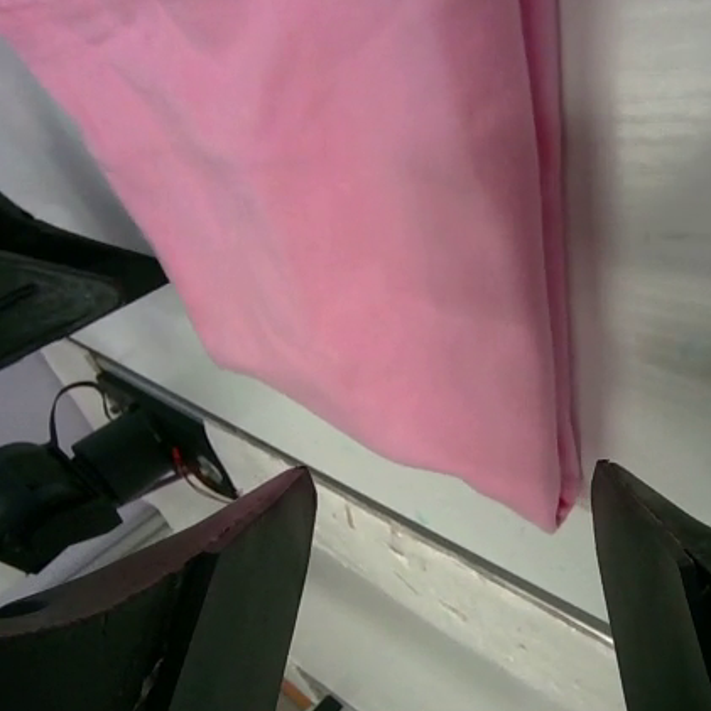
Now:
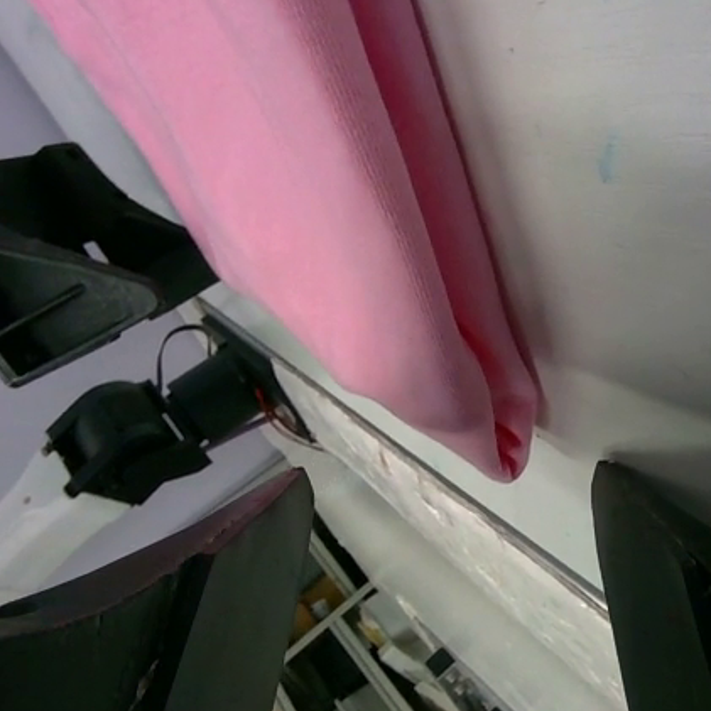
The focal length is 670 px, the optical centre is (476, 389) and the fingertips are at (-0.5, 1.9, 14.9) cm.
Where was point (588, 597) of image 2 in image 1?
[570, 619]
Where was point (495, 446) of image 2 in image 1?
[556, 509]
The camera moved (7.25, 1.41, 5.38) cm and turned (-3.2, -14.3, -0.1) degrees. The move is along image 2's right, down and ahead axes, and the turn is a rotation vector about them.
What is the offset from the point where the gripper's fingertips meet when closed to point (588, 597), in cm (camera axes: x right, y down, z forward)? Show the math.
Match in image 1: (570, 619)
Lens distortion: small
With the camera's turn undone = (570, 619) rotated by (3.2, 14.3, 0.1) degrees = (747, 592)
Shift in x = 747 − 588 = 159 px
Pixels from centre = 747 − 476 = 271 px
Depth = (focal length × move right − pixels from centre × move ahead) / shift = (670 × 7.25 − 271 × 5.38) / 159 = (4857.5 − 1457.98) / 159 = 3399.52 / 159 = 21.4 cm
Right of the camera = (x − centre x) × depth / focal length = (588 − 476) × 21.4 / 670 = 3.6 cm
Down from the camera = (y − centre y) × depth / focal length = (597 − 389) × 21.4 / 670 = 6.6 cm
Offset = (right, down, depth) − fingertips = (3.6, 6.6, 21.4) − (-0.5, 1.9, 14.9) = (4.1, 4.7, 6.5) cm
Between the fingers? no
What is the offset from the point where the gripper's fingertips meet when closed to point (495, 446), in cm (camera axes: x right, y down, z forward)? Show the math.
Match in image 1: (556, 509)
Lens distortion: small
With the camera's turn undone = (556, 509) rotated by (3.2, 14.3, 0.1) degrees = (733, 477)
Shift in x = 733 − 495 = 238 px
Pixels from centre = 733 − 476 = 257 px
Depth = (focal length × move right − pixels from centre × move ahead) / shift = (670 × 7.25 − 257 × 5.38) / 238 = (4857.5 − 1382.66) / 238 = 3474.84 / 238 = 14.6 cm
Right of the camera = (x − centre x) × depth / focal length = (495 − 476) × 14.6 / 670 = 0.4 cm
Down from the camera = (y − centre y) × depth / focal length = (446 − 389) × 14.6 / 670 = 1.2 cm
Offset = (right, down, depth) − fingertips = (0.4, 1.2, 14.6) − (-0.5, 1.9, 14.9) = (0.9, -0.7, -0.3) cm
Between the fingers? yes
